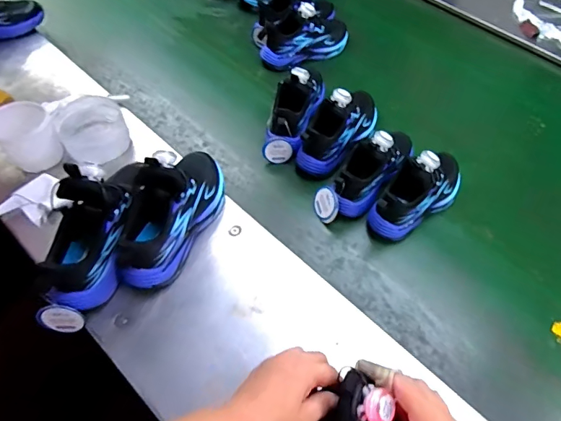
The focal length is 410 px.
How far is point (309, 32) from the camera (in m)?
0.83
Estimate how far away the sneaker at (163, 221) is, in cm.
54.0
